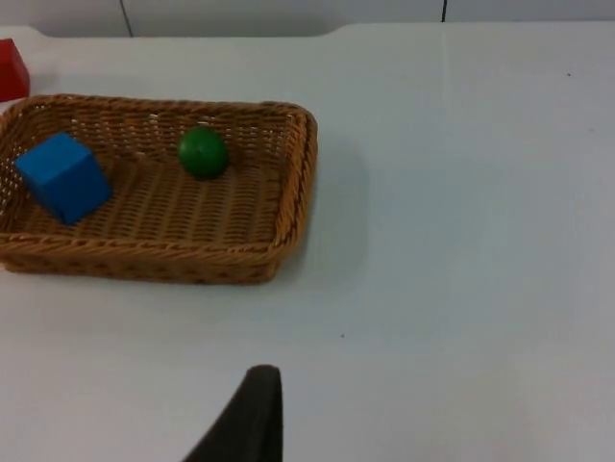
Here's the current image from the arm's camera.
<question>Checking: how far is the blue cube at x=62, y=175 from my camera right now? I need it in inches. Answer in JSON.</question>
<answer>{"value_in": 19.0}</answer>
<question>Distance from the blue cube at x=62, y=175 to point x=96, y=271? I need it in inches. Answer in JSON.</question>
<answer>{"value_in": 3.3}</answer>
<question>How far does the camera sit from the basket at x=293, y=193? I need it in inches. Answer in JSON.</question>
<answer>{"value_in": 17.9}</answer>
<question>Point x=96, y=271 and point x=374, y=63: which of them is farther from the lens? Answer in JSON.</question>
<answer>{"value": "point x=374, y=63"}</answer>
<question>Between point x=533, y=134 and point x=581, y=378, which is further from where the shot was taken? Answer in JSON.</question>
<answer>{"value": "point x=533, y=134"}</answer>
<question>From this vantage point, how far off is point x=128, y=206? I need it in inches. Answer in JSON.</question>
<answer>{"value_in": 20.6}</answer>
